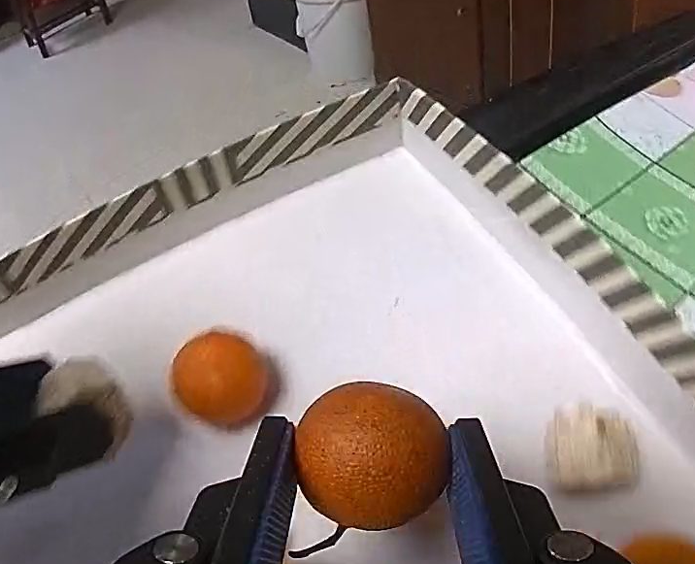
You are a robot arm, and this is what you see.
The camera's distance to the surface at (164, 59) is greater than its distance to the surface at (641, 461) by 201 centimetres.
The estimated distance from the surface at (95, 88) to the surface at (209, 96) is 59 centimetres.
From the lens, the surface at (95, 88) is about 211 centimetres away.
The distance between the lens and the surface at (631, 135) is 27 centimetres.
